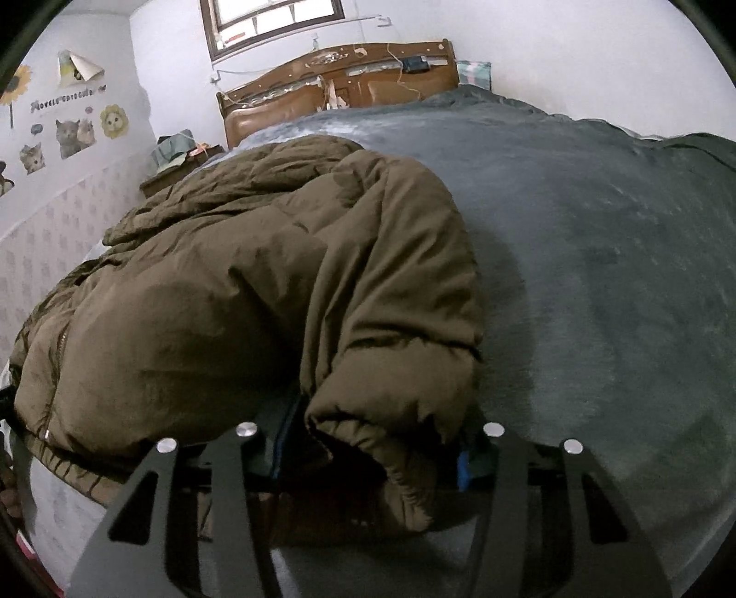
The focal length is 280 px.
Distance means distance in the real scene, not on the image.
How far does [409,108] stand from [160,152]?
2.06m

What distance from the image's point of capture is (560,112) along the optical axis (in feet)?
2.54

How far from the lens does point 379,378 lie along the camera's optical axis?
83mm

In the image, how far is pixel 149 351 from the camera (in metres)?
0.10

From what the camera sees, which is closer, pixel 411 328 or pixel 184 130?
pixel 411 328

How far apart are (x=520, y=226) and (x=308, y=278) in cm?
16.3

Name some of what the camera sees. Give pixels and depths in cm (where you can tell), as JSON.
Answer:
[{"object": "blanket", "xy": [598, 276]}, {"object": "worn wooden headboard", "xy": [341, 78], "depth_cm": 157.9}, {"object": "jacket", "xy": [230, 299], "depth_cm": 11.4}]

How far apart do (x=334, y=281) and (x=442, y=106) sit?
162.4 centimetres

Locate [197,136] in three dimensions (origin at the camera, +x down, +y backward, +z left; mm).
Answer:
(-1464, -1748, 1495)

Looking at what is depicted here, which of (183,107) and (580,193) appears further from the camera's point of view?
(183,107)

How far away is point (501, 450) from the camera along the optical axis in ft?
0.22

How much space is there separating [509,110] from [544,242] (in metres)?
1.14

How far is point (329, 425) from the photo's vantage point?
0.266 feet

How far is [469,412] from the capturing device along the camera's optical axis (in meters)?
0.09

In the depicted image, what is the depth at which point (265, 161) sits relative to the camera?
318 mm

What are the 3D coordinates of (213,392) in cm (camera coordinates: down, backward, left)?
(3.9, -10.8, 7.1)

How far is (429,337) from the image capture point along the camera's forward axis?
96 millimetres

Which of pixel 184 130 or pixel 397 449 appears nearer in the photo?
pixel 397 449
